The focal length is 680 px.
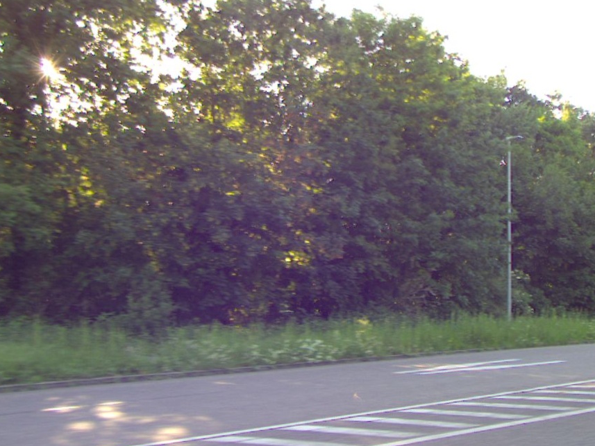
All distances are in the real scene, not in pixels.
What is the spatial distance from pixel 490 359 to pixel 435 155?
14.3 meters

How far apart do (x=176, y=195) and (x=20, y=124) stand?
646cm

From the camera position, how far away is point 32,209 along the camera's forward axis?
2002 cm

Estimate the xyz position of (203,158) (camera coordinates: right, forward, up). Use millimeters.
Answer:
(-2907, 20961, 1888)

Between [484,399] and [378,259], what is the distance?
1769 centimetres

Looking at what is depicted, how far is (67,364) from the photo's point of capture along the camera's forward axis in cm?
1308

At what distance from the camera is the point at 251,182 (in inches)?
855

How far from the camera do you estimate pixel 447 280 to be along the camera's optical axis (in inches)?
1159

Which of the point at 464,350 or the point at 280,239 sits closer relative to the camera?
the point at 464,350

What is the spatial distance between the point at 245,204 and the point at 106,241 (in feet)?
14.4

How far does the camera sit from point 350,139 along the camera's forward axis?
24702 mm

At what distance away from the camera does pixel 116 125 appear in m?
22.2

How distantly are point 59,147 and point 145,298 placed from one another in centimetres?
532

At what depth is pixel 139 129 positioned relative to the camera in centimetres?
2381

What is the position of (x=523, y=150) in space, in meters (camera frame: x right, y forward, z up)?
(12.60, 39.38, 3.83)

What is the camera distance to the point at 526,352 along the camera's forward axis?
1832cm

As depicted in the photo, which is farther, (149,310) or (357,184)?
(357,184)

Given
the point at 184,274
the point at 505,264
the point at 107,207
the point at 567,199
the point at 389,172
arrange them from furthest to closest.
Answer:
the point at 567,199 > the point at 505,264 > the point at 389,172 > the point at 184,274 > the point at 107,207

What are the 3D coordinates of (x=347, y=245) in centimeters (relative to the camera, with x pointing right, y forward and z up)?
(190, 2648, -84)

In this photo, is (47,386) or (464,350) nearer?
(47,386)

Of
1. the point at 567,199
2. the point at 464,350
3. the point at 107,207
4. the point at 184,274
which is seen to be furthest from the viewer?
the point at 567,199

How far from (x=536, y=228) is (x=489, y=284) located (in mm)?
6787

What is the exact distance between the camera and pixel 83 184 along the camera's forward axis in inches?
878
